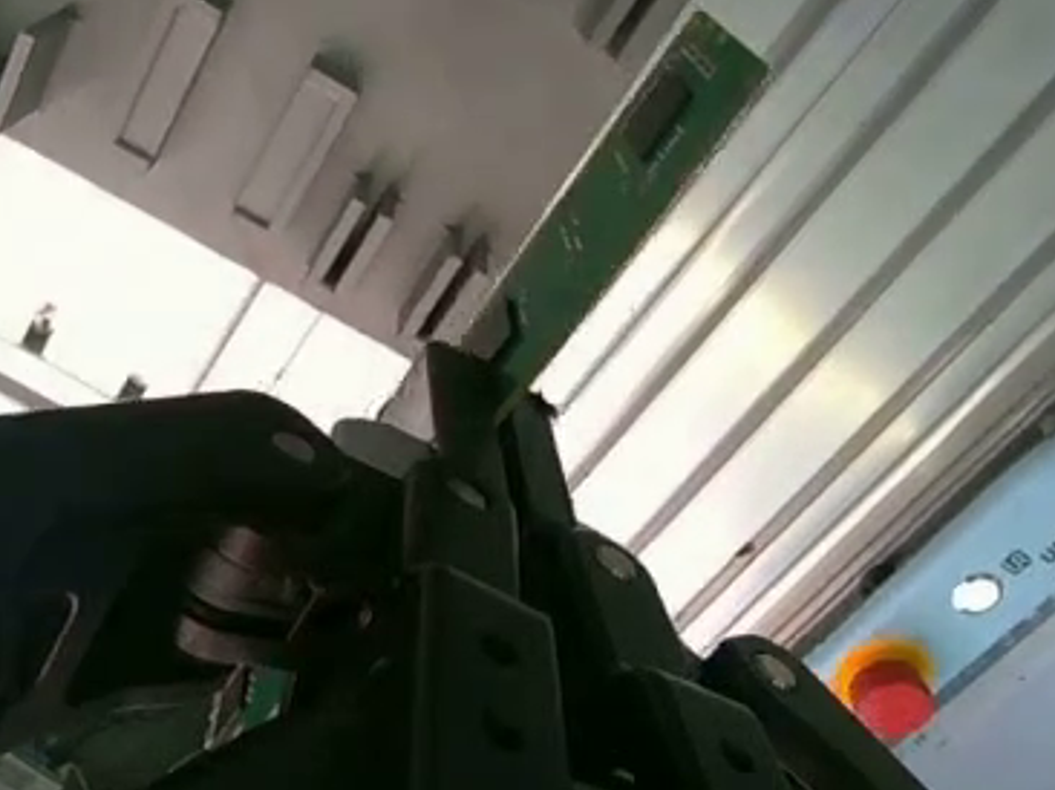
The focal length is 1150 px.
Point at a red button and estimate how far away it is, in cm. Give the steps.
Position in the image: (895, 699)
Edges: (874, 663), (910, 735)
Apparent size = √((910 − 874)² + (735 − 663)²) = 80 px
Physical size ≈ 3.0 cm
Distance from the camera = focal length × physical size / apparent size = 1150 × 3.0 / 80 = 43.1 cm
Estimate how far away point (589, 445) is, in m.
0.437
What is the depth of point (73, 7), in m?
0.353
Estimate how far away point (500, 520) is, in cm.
12.3
